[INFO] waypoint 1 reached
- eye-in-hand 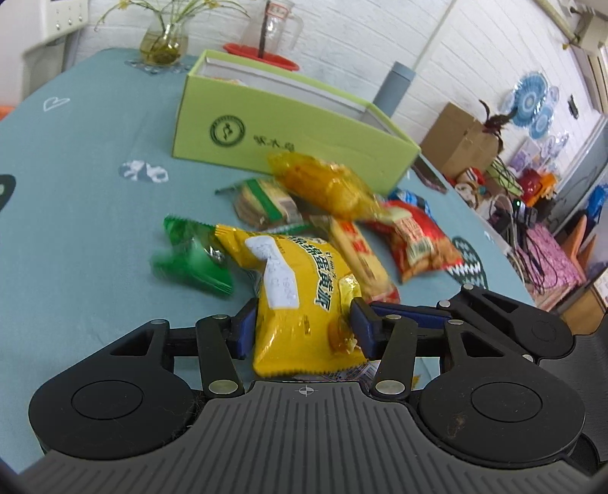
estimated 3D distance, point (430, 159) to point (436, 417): 41.1 in.
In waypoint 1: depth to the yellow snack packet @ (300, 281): 5.5 in.
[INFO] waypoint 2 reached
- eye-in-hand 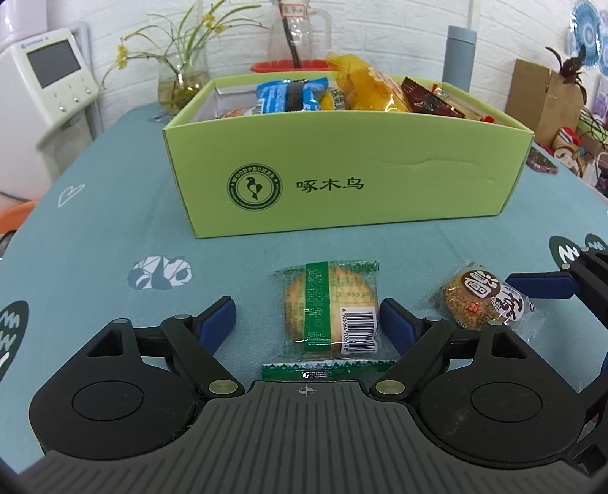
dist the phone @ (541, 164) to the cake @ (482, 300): 14.4 in.
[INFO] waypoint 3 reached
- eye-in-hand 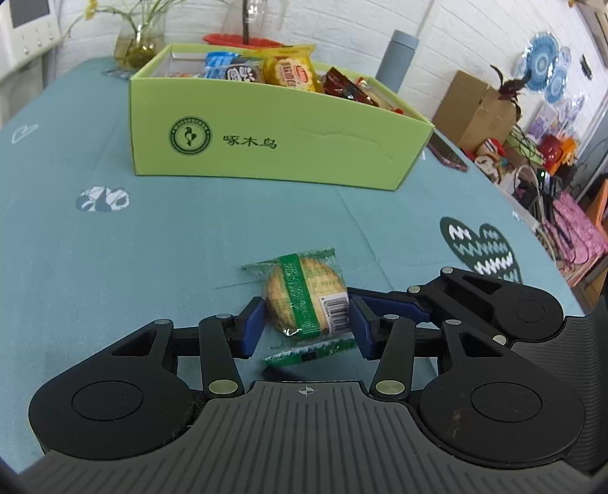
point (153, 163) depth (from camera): 8.3 in.
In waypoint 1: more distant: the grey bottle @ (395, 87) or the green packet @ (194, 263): The grey bottle.
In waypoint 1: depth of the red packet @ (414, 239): 10.6 in.
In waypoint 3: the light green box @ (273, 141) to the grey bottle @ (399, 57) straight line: 17.3 in.
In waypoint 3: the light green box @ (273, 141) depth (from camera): 9.1 in.
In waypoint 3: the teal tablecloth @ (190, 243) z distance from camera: 7.4 in.
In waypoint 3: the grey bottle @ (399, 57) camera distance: 18.8 in.
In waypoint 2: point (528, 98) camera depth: 22.9 in.
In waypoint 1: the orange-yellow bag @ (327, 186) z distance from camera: 9.5 in.
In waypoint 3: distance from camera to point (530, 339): 3.9 in.
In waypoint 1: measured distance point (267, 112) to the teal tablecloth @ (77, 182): 7.6 in.
